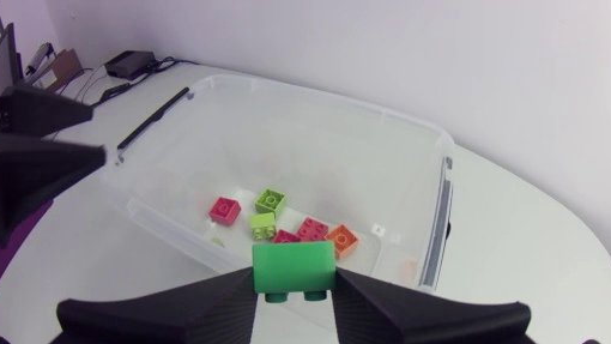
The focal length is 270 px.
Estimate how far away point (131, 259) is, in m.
0.343
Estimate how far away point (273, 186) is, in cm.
37.2
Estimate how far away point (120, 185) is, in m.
0.222
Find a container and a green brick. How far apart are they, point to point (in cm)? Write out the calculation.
Container: at (256, 133), depth ≈ 31.7 cm
Green brick: at (294, 265), depth ≈ 10.0 cm
Difference in the image plane ≈ 11.6 cm
Depth difference = 31.7 - 10.0 = 21.7 cm
Distance = √(difference in the image plane² + depth difference²) = √(11.6² + 21.7²) = 24.6 cm
